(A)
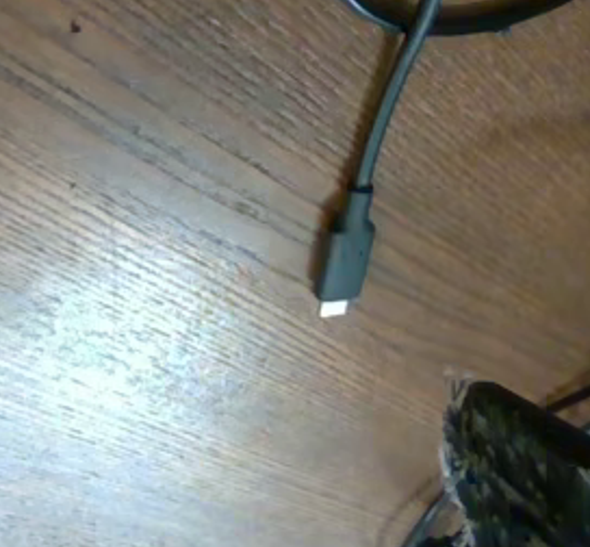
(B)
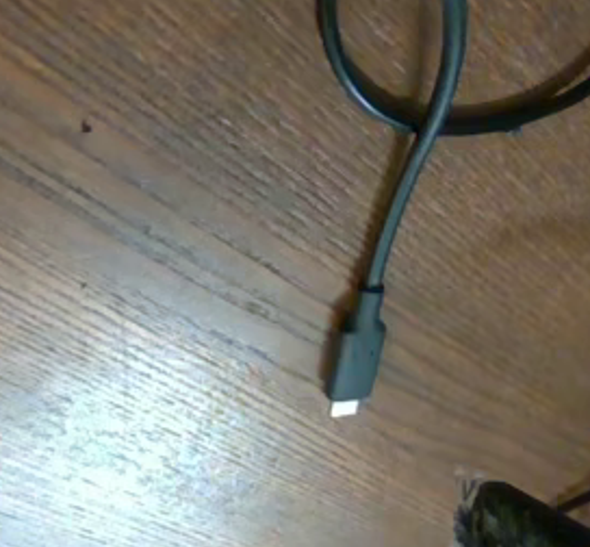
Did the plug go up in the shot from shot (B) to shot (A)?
Yes

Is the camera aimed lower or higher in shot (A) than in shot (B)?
Lower

